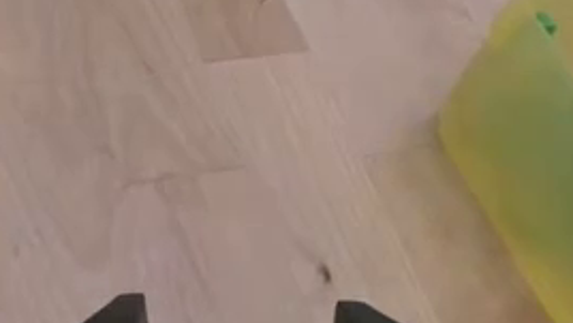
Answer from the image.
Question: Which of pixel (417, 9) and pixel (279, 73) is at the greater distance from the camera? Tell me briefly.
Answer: Pixel (417, 9), I'd say.

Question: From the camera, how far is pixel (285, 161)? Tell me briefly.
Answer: Depth: 256 millimeters.

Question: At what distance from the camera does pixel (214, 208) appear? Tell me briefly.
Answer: Roughly 233 millimeters from the viewpoint.

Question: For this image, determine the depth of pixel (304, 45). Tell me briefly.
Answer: That's 292 millimeters.

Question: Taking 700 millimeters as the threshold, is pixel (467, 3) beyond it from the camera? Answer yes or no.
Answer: No

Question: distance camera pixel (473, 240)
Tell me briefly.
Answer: Depth: 269 millimeters.

